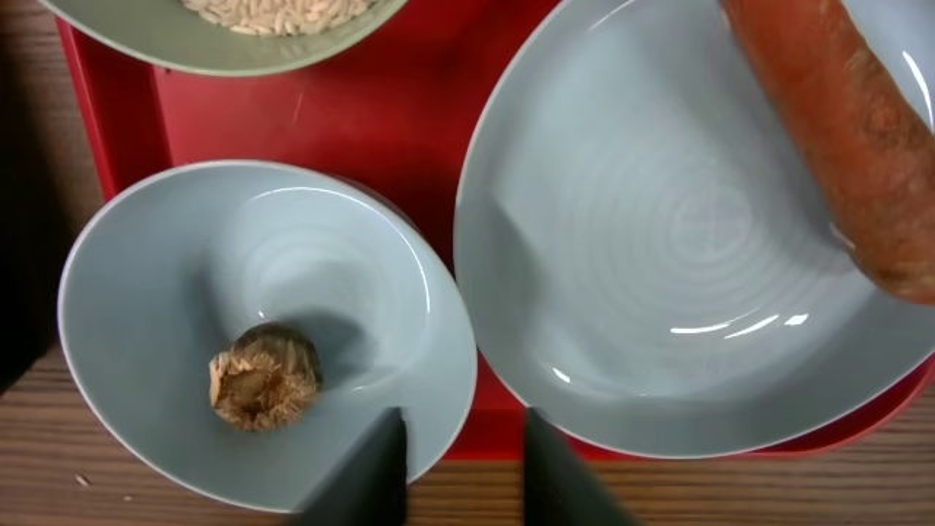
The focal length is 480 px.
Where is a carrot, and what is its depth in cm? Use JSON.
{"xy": [839, 132], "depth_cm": 12.6}
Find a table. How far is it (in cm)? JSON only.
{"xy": [88, 490], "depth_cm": 21.8}
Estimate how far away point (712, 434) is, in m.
0.189
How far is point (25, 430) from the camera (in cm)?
20.4
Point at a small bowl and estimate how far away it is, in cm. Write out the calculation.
Location: (146, 322)
Endpoints: (76, 380), (454, 283)
Size in the image = sqrt((454 - 76)^2 + (380 - 283)^2) = 390 px
Actual size: about 11.1 cm
Depth = focal length * actual size / size in the image = 480 * 11.1 / 390 = 13.7 cm
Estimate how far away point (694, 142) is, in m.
0.159
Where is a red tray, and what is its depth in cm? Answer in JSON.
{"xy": [424, 119], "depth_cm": 15.7}
